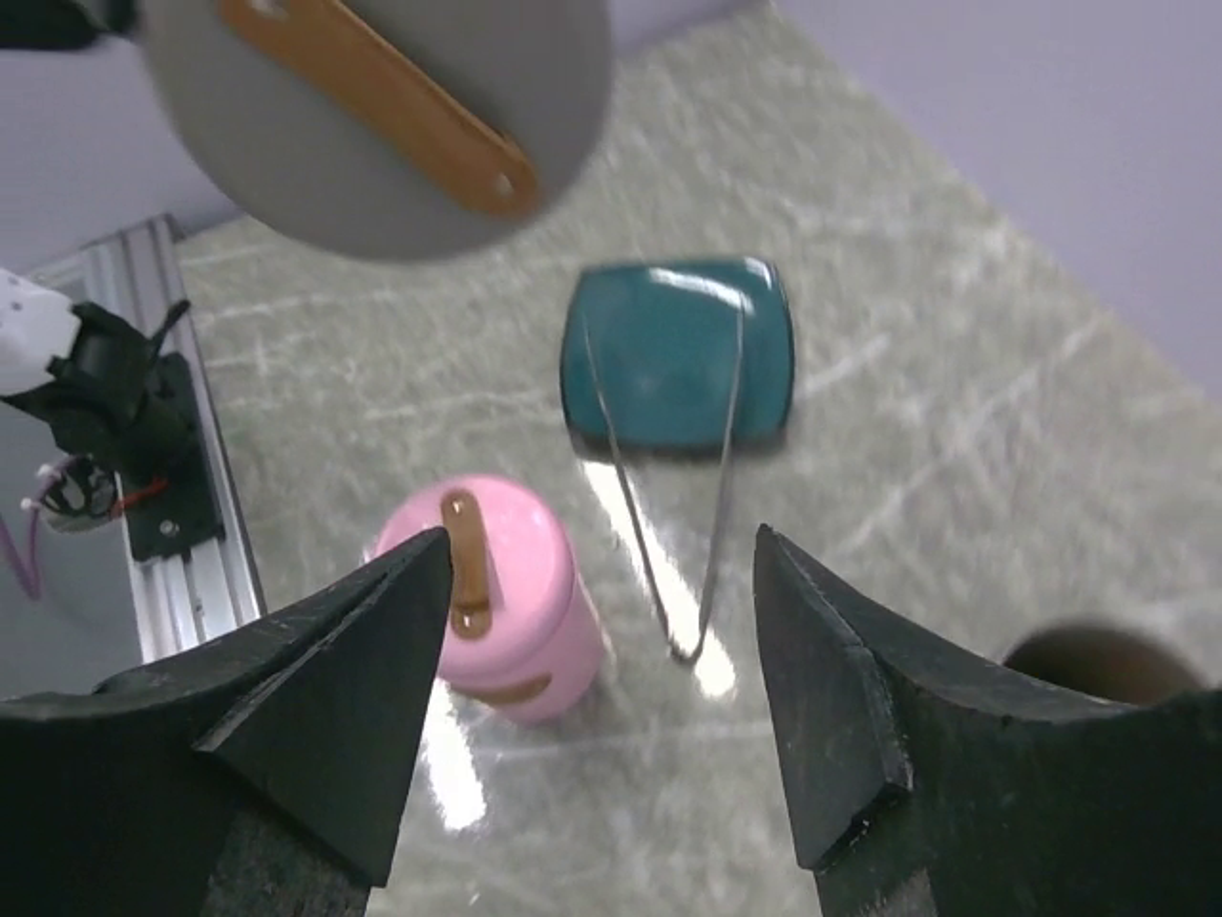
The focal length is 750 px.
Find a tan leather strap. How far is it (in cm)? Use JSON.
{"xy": [319, 39], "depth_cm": 15.4}
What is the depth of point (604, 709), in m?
0.502
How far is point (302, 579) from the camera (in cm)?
56.9
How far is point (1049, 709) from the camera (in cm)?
6.4
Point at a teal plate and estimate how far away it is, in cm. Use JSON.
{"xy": [659, 319], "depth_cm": 63.2}
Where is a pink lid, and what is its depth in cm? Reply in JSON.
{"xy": [527, 545], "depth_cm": 38.7}
